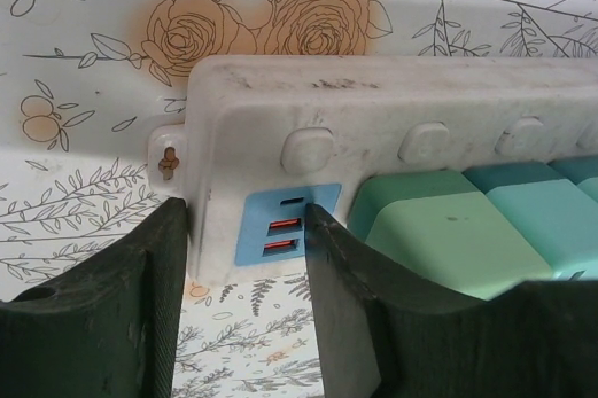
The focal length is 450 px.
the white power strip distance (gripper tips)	1.6 inches.
